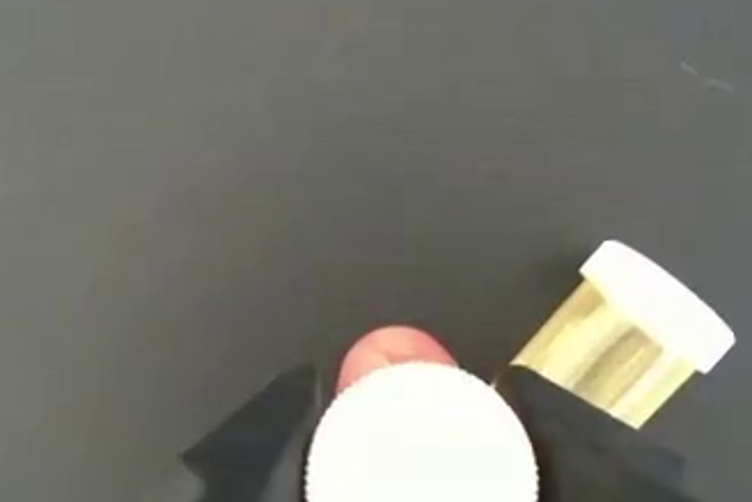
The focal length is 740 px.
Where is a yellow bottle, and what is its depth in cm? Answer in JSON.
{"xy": [631, 335], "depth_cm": 12.1}
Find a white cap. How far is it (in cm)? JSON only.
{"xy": [420, 484], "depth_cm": 7.9}
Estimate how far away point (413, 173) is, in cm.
14.1
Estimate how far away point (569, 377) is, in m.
0.124
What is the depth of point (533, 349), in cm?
12.9
